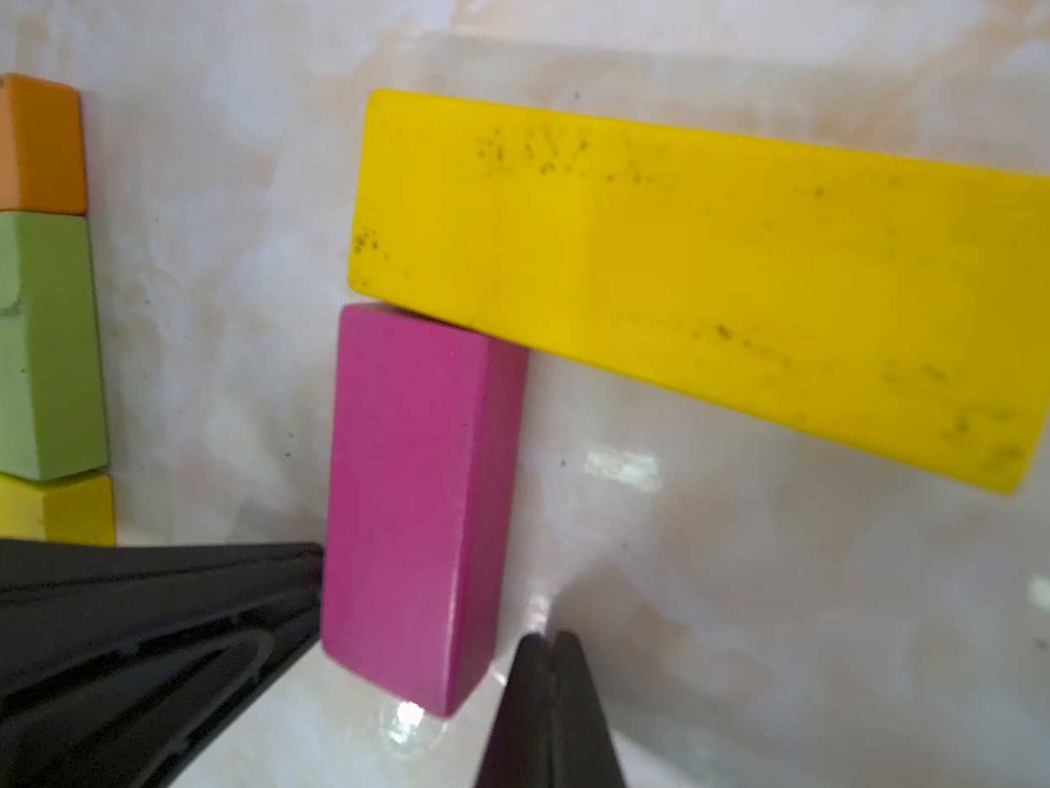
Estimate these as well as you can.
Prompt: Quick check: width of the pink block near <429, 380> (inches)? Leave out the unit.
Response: 1.2

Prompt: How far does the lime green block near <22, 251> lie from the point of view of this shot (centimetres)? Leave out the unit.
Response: 13.0

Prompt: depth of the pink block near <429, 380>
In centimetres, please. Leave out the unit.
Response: 8.6

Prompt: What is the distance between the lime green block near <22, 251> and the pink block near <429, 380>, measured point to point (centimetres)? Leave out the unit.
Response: 11.7

